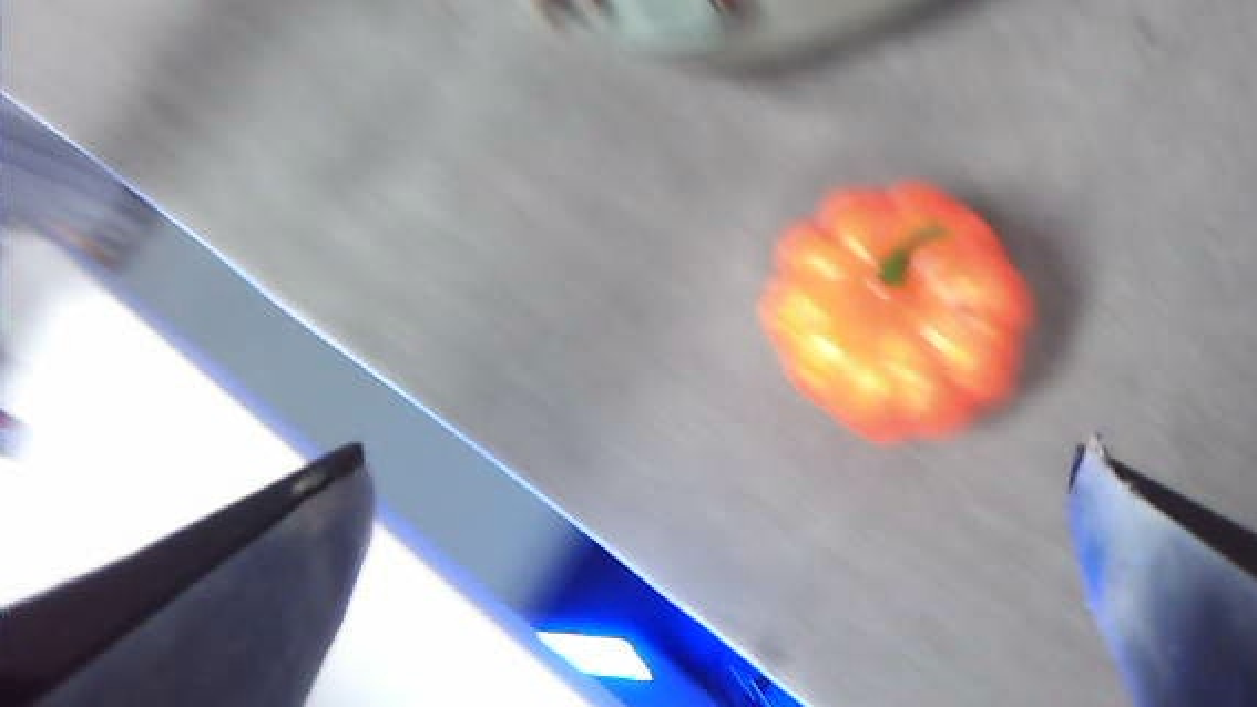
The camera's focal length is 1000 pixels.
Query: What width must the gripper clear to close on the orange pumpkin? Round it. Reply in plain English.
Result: I'd say 8 cm.
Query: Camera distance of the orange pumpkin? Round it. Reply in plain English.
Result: Roughly 30 cm from the viewpoint.
